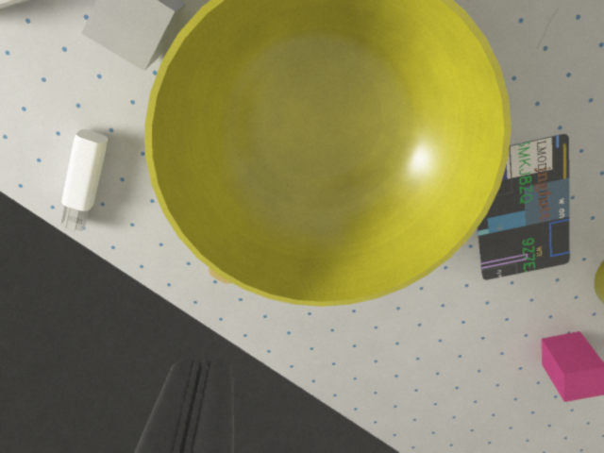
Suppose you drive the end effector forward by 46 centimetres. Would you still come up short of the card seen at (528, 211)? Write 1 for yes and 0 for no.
0

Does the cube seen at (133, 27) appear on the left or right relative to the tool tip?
Left, judging by the image.

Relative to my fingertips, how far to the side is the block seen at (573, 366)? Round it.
Should be 19 centimetres to the right.

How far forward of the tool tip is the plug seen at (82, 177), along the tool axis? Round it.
19 centimetres from the fingertips.

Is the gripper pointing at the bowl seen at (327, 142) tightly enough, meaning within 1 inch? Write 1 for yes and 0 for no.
0

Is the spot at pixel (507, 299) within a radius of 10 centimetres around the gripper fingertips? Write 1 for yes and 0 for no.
0

